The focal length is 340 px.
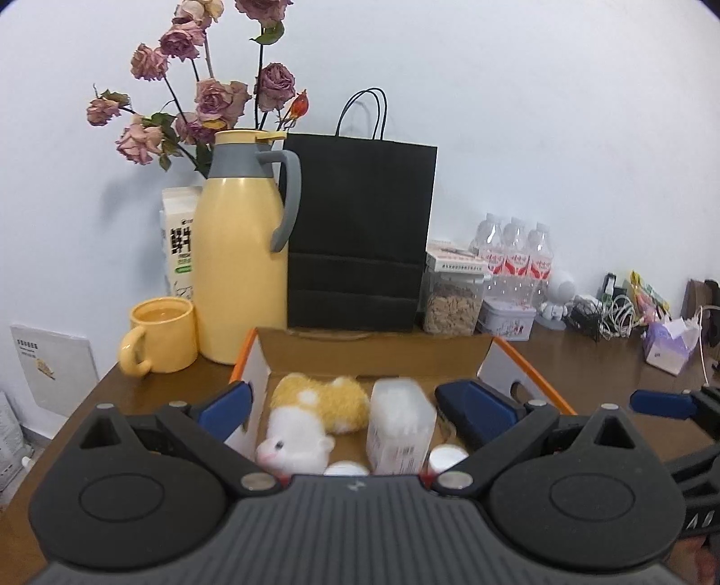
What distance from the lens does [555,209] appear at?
26.10 inches

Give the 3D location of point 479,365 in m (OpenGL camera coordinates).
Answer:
(0.178, -0.095, -0.465)

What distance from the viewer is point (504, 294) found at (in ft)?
2.187

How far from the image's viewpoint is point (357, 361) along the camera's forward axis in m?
0.437

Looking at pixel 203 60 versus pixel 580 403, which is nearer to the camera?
pixel 580 403

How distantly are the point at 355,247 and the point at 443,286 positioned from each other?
0.166 meters

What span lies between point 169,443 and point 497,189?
720 mm

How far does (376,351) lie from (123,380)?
13.86 inches

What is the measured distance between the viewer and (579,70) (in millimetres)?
537

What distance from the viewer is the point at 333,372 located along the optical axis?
440 mm

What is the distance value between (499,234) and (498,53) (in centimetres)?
41.1

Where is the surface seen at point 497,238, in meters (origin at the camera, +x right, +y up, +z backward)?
(0.296, 0.132, -0.660)

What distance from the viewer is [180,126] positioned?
45.2 centimetres

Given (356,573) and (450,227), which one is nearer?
(356,573)

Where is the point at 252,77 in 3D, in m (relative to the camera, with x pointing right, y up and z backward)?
(-0.208, 0.440, -0.534)

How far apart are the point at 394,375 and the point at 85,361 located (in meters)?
0.873

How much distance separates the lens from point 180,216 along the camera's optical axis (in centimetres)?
45.5

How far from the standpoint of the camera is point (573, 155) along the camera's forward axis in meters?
0.618

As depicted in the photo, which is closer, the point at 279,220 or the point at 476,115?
the point at 279,220

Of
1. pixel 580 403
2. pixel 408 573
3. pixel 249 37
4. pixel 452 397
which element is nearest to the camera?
pixel 408 573

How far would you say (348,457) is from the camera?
1.008 ft

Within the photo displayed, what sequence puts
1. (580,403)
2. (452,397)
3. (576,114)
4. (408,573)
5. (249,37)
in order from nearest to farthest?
(408,573), (452,397), (580,403), (249,37), (576,114)

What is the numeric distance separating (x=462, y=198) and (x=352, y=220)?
0.259 m
